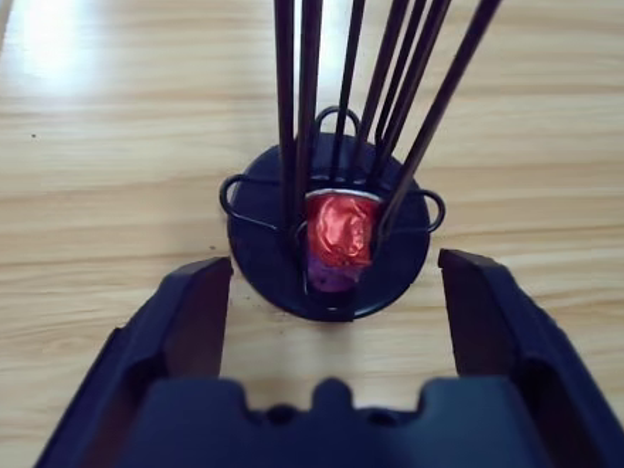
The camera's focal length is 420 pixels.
the red capsule located at (x=341, y=237) or pixel (x=448, y=397) farther away ... red capsule located at (x=341, y=237)
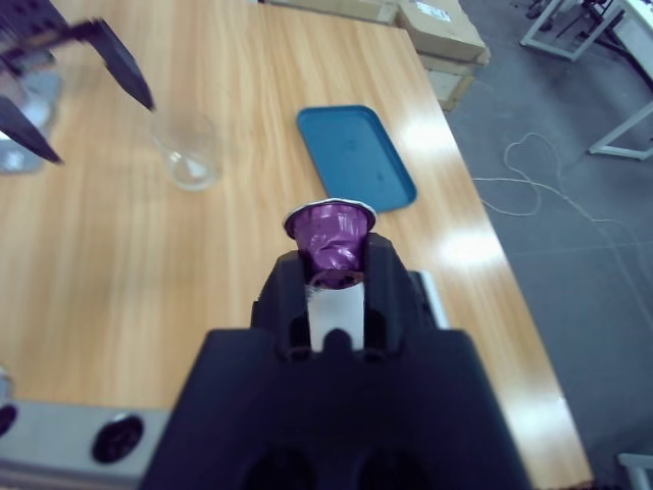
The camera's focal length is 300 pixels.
the purple coffee capsule located at (x=328, y=237) or pixel (x=588, y=105) farther away ... pixel (x=588, y=105)
